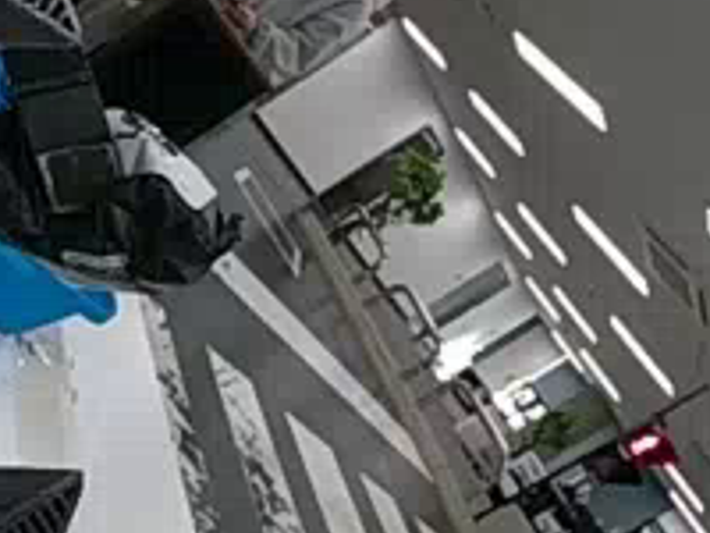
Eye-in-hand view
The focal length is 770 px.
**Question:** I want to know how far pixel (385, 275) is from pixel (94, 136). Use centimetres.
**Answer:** about 740.0 centimetres

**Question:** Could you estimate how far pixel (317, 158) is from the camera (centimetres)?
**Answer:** about 773.2 centimetres

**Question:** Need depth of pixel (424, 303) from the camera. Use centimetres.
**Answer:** about 760.7 centimetres

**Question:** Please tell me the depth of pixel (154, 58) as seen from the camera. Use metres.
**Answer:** about 2.061 metres

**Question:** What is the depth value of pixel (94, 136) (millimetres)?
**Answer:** about 260 millimetres

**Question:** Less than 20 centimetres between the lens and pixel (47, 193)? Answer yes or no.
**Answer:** no

